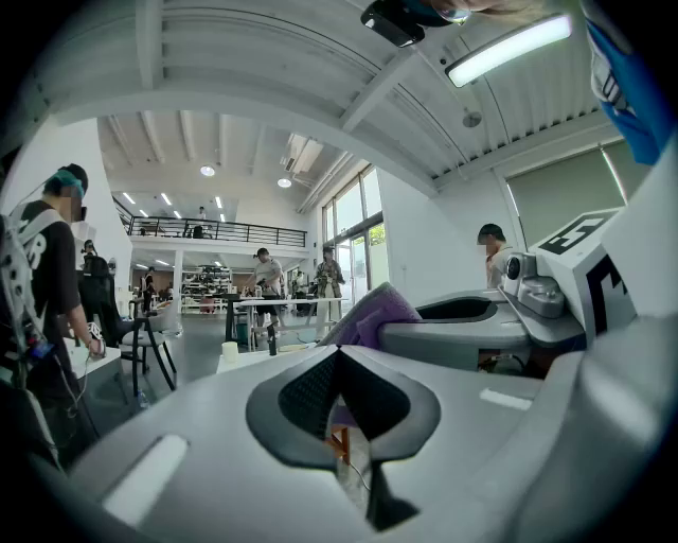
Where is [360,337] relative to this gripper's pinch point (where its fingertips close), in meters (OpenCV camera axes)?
(0.010, 0.003, 0.013)

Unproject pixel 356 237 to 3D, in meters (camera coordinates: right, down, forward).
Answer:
(0.568, -0.992, 5.019)

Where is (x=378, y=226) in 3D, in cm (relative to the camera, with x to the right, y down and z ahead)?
(110.9, -115.6, 428.1)

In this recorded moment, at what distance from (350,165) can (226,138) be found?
4515 mm

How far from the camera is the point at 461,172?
1.991 meters

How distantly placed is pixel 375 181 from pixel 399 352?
16.720ft

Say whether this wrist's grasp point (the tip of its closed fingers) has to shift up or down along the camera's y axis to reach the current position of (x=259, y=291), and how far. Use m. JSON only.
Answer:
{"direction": "down", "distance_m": 0.299}

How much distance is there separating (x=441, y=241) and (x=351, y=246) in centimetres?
310.8

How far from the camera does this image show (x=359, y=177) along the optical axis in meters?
4.888

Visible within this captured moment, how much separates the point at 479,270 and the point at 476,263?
12.2 centimetres

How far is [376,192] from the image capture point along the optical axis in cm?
432.2

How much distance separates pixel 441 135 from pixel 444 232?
1.525m

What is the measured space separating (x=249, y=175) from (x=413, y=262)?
742.8cm

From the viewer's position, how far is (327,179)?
5562mm

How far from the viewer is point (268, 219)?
6.673 metres

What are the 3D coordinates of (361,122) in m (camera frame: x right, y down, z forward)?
(0.262, -1.652, 1.433)

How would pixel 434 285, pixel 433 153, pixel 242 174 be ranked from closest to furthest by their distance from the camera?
pixel 433 153 < pixel 434 285 < pixel 242 174

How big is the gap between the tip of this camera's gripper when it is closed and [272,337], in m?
0.933

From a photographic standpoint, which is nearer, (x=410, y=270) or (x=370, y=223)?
(x=410, y=270)

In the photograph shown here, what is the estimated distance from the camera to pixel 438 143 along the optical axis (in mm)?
1653

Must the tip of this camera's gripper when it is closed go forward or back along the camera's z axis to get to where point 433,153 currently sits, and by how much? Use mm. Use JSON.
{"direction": "forward", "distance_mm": 1731}

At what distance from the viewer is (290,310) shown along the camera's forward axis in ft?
22.357

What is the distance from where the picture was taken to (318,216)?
6706mm

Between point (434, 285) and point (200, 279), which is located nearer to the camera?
point (434, 285)

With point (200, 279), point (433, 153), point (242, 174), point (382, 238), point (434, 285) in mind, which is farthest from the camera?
point (242, 174)

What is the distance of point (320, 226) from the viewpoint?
663.7 cm

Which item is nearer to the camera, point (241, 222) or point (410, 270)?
point (410, 270)
